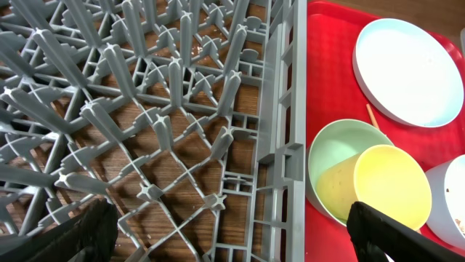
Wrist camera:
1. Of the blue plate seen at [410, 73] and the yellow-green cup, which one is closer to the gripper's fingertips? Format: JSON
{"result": "yellow-green cup"}
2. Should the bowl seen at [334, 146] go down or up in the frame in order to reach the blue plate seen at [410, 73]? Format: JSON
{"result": "up"}
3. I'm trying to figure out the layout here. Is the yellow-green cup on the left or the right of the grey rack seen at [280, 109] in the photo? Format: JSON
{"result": "right"}
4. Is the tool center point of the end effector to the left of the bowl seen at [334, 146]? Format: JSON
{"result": true}
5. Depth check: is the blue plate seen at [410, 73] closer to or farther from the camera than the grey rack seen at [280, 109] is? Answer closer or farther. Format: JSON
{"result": "farther"}
